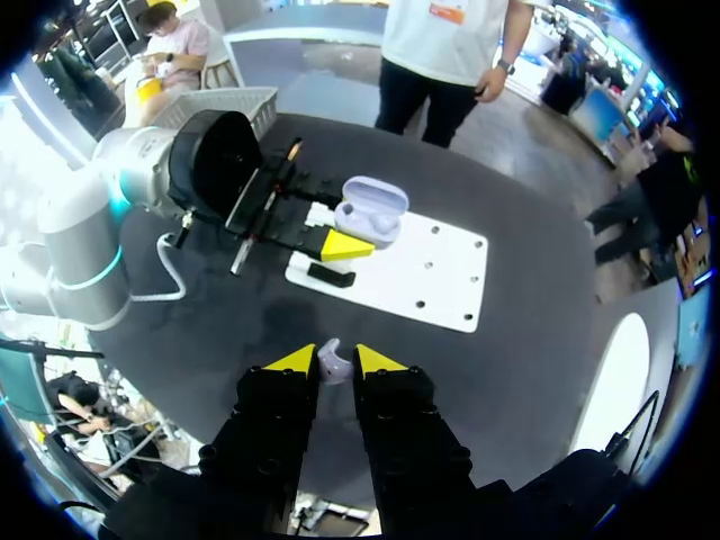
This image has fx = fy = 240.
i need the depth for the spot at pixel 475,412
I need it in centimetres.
27.8 cm

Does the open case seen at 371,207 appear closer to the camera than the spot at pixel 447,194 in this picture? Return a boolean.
true

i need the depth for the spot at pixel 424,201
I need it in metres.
0.378 m

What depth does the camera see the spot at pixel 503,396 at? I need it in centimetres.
28.2 cm

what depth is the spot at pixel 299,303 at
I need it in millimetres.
333 mm

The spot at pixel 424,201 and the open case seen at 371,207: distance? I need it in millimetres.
244 mm

